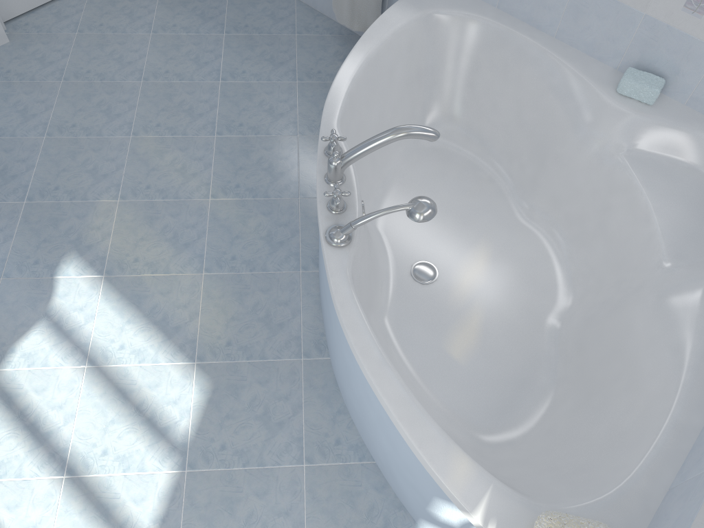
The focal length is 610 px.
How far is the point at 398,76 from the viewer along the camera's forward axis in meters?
2.30

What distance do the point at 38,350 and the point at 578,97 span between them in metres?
1.96

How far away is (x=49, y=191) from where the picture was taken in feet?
7.42

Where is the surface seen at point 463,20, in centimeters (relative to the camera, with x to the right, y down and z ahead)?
(42, -91, 228)

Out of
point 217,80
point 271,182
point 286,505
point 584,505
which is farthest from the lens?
point 217,80

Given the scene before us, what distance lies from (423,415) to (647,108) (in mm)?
1345

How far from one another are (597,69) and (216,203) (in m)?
1.44

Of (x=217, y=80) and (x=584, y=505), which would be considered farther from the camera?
(x=217, y=80)

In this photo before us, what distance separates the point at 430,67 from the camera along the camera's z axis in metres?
2.38

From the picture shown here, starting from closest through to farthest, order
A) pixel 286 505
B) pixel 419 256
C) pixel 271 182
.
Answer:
1. pixel 286 505
2. pixel 419 256
3. pixel 271 182

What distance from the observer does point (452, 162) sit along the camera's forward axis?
242 centimetres

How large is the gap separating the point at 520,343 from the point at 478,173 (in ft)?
2.43

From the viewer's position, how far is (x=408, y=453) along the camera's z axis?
1.44 m

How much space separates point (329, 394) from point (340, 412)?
0.07 m

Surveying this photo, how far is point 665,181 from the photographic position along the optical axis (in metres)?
1.96

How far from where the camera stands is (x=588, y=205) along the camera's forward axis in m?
2.12

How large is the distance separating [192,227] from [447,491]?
52.6 inches

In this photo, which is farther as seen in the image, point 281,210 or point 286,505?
point 281,210

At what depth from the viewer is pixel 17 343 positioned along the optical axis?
6.27 feet

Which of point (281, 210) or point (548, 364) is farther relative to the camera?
point (281, 210)

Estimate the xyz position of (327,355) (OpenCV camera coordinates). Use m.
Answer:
(-0.08, 0.29, 1.95)

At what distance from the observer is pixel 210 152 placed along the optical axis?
2.41 metres

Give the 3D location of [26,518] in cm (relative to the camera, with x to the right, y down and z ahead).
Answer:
(-87, 68, 163)
